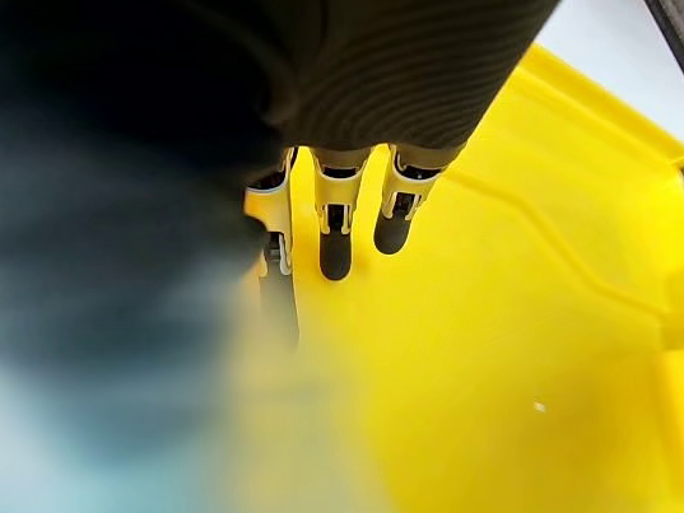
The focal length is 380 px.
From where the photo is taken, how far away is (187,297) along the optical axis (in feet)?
0.20

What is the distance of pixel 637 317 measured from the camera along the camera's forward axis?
0.973 ft

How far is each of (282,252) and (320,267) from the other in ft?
0.13

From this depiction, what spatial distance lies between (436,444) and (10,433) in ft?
0.55

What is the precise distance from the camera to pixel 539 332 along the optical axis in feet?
0.79

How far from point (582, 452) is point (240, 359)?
0.738ft

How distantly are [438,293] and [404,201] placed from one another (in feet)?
0.32

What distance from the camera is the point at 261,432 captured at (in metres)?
0.12

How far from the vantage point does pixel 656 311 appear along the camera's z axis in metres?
0.31

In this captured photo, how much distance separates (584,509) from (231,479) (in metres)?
0.21

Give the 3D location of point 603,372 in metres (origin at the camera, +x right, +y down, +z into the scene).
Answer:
(0.169, 0.076, 0.261)

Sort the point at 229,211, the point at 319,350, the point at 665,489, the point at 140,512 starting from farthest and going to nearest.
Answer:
the point at 665,489
the point at 319,350
the point at 140,512
the point at 229,211

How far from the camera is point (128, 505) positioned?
9.4 cm

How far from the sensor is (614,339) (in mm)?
276

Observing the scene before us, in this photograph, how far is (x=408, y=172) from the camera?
115 mm

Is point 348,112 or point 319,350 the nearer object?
point 348,112

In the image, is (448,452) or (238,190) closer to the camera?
(238,190)

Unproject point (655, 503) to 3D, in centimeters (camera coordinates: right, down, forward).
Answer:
(19.5, 15.4, 24.5)

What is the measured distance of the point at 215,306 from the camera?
0.07 meters

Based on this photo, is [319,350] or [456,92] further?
[319,350]

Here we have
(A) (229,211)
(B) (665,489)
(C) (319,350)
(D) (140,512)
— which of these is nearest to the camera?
(A) (229,211)

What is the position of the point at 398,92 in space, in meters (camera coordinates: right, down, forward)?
(0.009, -0.028, 0.069)

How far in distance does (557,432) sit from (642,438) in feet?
0.27
